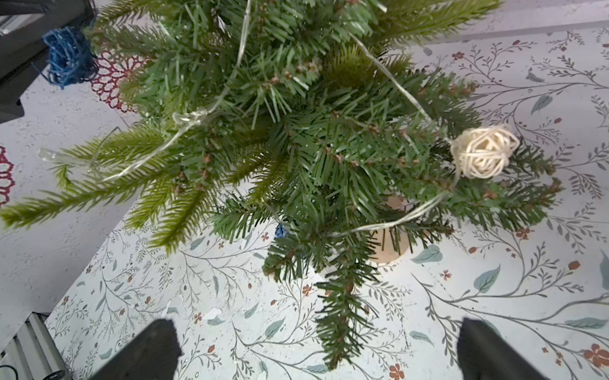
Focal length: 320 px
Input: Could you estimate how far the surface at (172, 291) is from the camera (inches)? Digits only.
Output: 21.3
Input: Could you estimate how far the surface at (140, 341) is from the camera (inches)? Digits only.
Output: 3.4
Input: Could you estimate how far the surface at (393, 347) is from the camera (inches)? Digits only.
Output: 13.1
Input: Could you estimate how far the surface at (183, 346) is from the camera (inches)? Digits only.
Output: 18.6
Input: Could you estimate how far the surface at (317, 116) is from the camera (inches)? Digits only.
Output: 7.9
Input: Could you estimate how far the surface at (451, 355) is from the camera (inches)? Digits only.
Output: 12.0
